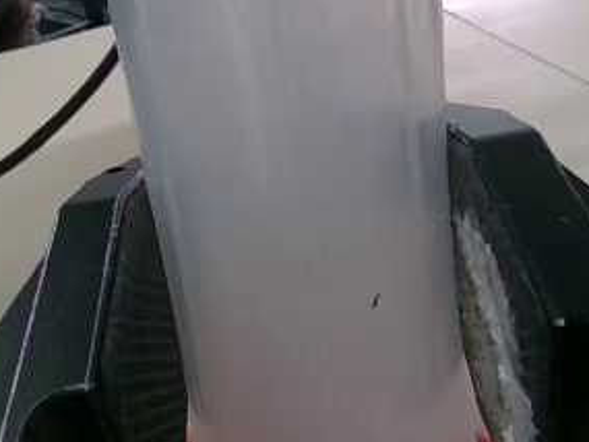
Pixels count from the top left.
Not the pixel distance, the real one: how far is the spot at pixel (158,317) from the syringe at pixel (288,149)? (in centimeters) 2.1 centimeters.
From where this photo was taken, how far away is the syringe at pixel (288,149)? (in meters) 0.077 meters.
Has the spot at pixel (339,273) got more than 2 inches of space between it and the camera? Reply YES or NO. YES.
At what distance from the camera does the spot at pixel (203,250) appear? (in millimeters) 82 millimeters.
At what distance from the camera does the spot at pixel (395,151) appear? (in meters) 0.080 meters.
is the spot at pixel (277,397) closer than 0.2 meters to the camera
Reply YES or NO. YES.
